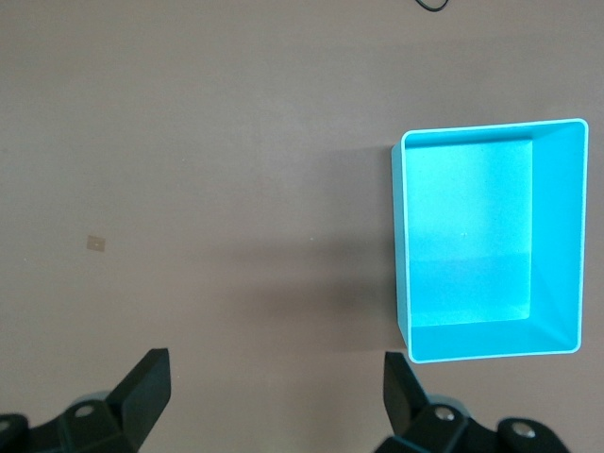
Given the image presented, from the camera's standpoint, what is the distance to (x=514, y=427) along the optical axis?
9.7 cm

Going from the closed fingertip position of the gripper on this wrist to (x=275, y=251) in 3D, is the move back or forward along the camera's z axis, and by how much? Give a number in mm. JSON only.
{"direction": "forward", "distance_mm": 426}

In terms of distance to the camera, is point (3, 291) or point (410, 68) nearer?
point (410, 68)

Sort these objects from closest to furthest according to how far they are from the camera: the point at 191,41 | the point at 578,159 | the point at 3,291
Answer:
the point at 578,159 → the point at 191,41 → the point at 3,291

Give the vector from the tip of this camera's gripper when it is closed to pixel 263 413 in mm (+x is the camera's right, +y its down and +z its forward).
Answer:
(-59, 260, 461)

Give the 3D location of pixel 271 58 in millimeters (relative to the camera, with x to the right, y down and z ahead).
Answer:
(-50, -257, 552)

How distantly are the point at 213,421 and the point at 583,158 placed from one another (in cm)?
68.8

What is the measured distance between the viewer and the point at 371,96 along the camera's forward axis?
55.8cm

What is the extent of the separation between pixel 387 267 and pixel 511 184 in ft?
0.772

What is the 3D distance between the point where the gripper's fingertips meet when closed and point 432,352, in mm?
424

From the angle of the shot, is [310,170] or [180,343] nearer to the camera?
[310,170]

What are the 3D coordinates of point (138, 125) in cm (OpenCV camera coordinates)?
(-25.9, -16.1, 56.7)

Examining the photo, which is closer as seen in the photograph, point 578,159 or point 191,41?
point 578,159

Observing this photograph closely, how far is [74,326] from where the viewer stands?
0.610 meters

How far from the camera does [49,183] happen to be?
1.904ft

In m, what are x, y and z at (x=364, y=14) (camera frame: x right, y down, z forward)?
(0.090, -0.320, 0.543)

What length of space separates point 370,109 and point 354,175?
10.3 cm

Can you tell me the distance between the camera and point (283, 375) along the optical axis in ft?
2.020

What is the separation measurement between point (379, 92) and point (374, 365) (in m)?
0.442

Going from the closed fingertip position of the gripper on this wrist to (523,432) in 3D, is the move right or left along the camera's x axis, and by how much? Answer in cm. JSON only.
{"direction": "right", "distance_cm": 6.8}

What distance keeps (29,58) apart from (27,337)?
45.3 cm

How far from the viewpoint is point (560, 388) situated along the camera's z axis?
61.2 centimetres

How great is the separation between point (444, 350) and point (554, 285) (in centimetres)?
19.5

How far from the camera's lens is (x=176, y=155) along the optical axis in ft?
1.878

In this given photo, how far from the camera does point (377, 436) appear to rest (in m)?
0.628

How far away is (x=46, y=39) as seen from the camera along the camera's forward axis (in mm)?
552

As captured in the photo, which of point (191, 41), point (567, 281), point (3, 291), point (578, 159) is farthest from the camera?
point (3, 291)
